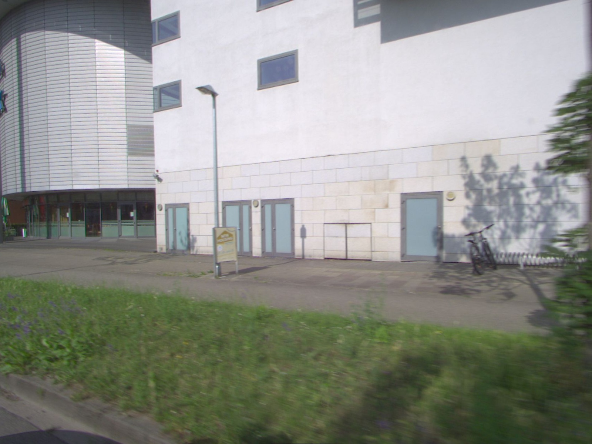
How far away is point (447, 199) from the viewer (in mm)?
11055

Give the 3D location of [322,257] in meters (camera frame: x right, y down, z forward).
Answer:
(0.95, 1.23, 13.09)

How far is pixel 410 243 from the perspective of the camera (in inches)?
459

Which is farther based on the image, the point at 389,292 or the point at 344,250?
the point at 344,250

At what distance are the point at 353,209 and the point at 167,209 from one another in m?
9.00

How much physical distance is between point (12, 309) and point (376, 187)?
32.7ft

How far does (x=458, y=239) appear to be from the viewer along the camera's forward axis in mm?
10939

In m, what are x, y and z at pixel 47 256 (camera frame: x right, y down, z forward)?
(-11.14, 1.49, 16.37)

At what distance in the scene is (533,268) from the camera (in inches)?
385

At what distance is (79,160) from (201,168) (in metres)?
13.8

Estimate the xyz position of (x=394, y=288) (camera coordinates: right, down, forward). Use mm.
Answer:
(2064, 1341, 7533)

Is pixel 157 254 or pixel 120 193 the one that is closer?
pixel 157 254

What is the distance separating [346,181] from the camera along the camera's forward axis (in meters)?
12.6

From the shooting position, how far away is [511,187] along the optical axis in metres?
10.3

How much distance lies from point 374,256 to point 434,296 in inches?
219

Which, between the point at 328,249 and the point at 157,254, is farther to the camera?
the point at 157,254

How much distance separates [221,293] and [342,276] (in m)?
3.24

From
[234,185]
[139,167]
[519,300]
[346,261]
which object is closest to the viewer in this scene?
[519,300]

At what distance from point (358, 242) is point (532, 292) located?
6111mm

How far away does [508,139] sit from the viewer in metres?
10.3

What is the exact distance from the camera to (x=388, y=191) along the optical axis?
1193cm

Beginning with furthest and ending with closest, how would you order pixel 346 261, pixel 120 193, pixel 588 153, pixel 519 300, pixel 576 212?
1. pixel 120 193
2. pixel 346 261
3. pixel 576 212
4. pixel 519 300
5. pixel 588 153

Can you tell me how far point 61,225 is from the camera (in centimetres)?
2706
